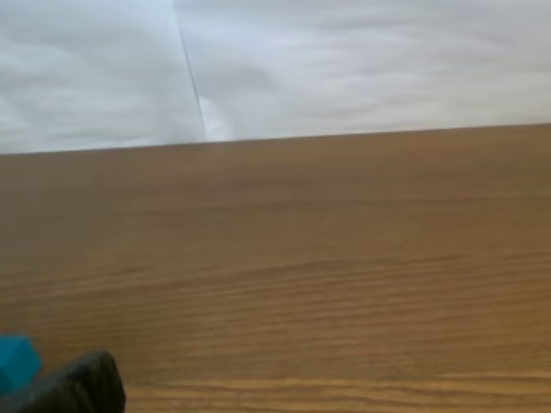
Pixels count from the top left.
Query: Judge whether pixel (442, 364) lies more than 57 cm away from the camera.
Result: no
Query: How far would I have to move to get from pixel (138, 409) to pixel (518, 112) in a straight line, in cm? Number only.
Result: 51.1
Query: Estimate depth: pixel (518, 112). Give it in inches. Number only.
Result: 22.5
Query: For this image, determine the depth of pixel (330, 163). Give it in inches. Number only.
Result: 22.2
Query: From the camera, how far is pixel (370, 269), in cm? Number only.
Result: 39.1
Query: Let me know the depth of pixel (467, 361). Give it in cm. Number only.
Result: 29.5
